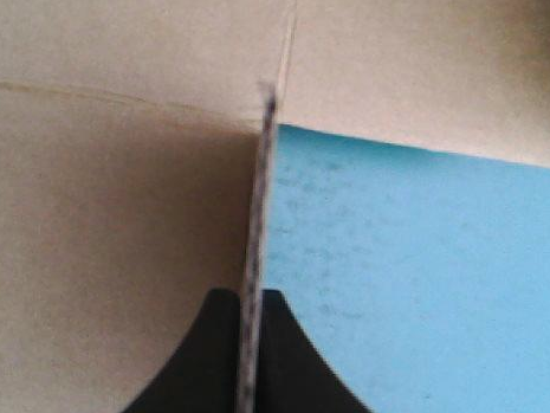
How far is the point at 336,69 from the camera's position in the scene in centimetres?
19.4

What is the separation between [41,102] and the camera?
0.166 m

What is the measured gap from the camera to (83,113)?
17.0 cm

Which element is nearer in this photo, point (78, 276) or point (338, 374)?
point (78, 276)

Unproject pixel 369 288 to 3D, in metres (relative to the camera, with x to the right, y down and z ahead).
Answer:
(0.032, 0.028, 0.205)

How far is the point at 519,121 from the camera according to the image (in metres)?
0.218

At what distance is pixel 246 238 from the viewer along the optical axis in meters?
0.189

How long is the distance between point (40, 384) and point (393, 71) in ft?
0.493

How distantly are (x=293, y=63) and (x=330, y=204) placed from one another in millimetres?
48

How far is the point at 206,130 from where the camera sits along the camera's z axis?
7.18 inches

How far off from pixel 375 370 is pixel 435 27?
0.396ft

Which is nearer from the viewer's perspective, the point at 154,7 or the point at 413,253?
the point at 154,7

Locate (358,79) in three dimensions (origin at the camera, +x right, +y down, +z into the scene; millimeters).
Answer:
(28, -43, 197)

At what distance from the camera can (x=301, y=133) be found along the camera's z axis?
0.631 feet

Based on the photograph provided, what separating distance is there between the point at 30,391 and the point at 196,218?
70 mm

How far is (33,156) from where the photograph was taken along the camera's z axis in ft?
0.548

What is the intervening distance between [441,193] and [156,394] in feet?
0.502

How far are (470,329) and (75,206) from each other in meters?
0.145

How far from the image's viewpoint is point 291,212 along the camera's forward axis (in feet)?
0.636

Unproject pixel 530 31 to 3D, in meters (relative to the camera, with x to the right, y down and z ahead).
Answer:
(0.092, -0.063, 0.216)

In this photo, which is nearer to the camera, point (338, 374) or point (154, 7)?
point (154, 7)
